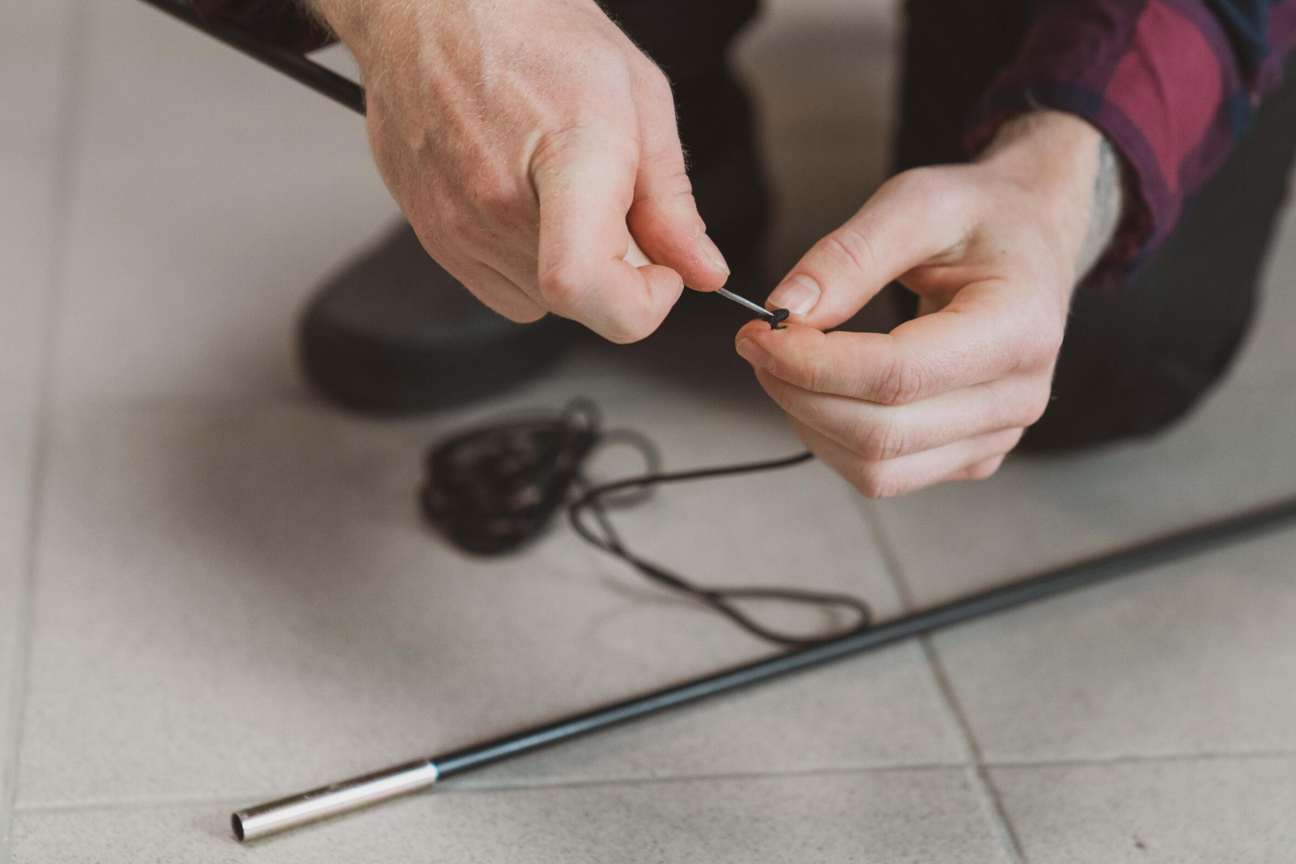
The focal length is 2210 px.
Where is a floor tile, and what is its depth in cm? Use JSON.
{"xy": [402, 620], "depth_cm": 75.8}
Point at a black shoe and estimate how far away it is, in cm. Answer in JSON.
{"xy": [464, 339], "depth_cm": 85.0}
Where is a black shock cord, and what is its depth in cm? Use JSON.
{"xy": [551, 479], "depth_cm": 81.3}
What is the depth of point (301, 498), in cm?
81.1
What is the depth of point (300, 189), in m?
1.007
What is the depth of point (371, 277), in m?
0.874
